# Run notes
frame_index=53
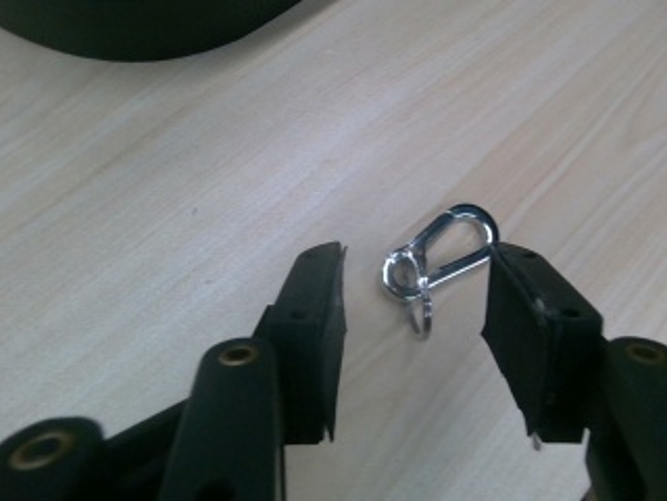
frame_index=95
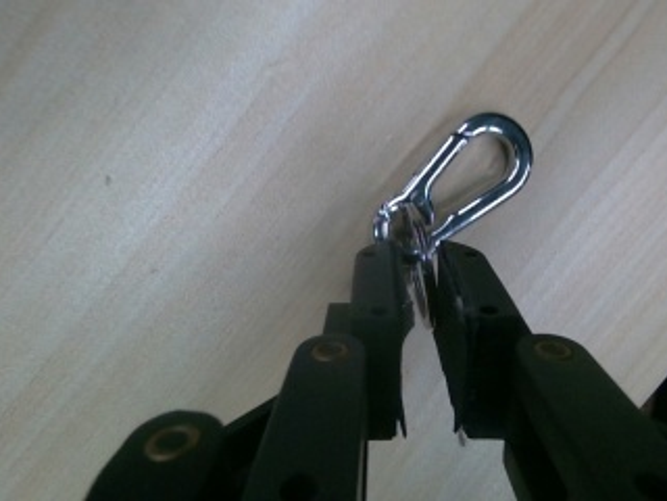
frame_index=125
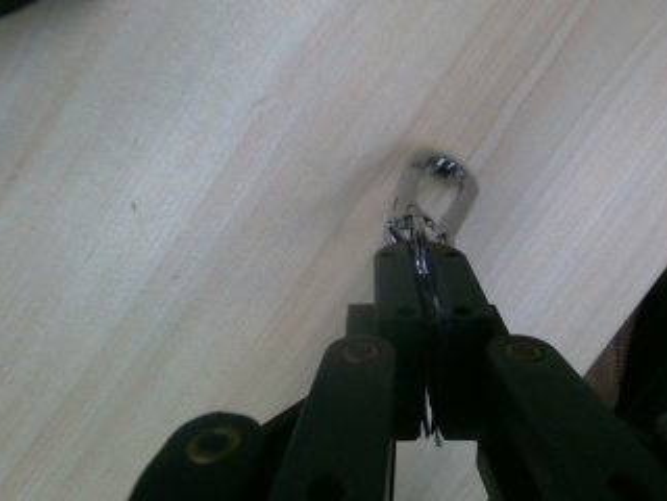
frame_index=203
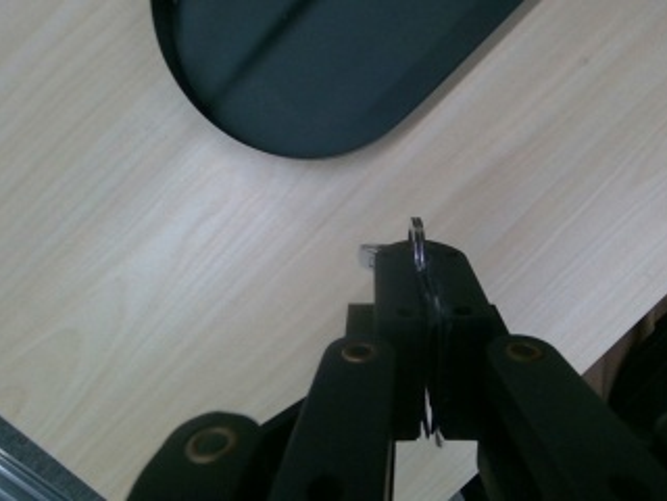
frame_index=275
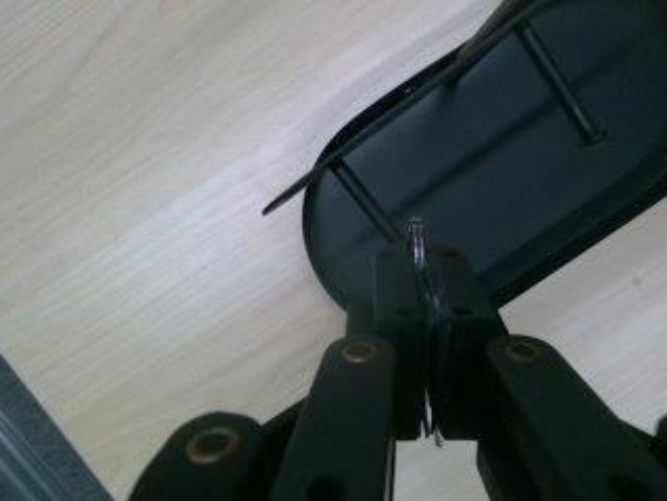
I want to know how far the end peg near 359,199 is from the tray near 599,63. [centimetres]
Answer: 18.5
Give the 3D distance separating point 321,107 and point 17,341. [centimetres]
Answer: 26.7
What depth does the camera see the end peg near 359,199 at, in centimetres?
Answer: 30.8
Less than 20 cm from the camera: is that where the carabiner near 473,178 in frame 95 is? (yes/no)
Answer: yes
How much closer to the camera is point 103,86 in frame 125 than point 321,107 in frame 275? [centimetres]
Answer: 17.2
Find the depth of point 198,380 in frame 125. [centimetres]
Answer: 15.2
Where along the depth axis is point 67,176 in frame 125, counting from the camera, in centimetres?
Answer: 13.7
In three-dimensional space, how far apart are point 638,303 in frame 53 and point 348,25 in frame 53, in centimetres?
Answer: 15.6
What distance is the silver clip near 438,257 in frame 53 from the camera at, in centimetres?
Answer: 16.0
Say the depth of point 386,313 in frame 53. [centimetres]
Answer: 15.4
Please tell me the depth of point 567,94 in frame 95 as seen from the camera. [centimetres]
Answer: 11.7
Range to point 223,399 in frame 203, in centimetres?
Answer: 29.1
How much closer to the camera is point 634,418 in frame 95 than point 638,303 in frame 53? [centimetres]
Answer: 11.2
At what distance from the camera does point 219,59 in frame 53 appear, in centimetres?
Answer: 16.8
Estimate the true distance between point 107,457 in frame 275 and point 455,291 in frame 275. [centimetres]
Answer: 34.6
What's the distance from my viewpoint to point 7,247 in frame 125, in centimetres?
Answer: 13.9
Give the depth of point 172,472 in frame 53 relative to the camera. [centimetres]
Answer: 5.1
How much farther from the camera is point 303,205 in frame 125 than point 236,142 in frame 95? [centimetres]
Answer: 2.9
